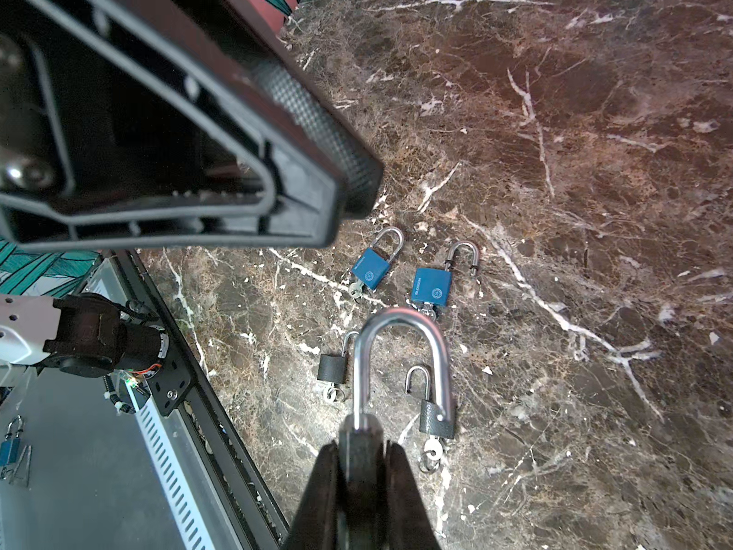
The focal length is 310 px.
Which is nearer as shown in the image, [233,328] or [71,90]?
[71,90]

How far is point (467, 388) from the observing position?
0.295 m

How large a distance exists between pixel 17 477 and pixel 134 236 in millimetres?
809

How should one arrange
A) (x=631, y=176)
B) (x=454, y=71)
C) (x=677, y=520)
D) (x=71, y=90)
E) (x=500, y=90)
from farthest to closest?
(x=454, y=71)
(x=500, y=90)
(x=631, y=176)
(x=677, y=520)
(x=71, y=90)

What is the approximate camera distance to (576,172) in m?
0.317

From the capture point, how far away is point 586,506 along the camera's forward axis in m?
0.239

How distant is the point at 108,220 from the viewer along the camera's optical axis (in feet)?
0.213

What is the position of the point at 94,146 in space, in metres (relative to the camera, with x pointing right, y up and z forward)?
(-0.062, 0.027, 0.069)

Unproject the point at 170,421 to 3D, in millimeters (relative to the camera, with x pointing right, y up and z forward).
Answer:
(-280, -196, 424)

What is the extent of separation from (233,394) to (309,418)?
0.122 metres

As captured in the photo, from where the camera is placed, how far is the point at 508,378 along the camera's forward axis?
0.285 meters

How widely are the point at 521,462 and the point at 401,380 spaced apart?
0.122 m

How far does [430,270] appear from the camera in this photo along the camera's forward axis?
1.082 feet

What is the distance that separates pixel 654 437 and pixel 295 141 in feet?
1.065

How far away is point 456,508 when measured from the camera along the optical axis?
0.270 metres

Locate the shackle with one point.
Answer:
[399,317]

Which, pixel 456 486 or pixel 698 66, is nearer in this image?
pixel 456 486

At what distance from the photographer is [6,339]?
0.981 feet
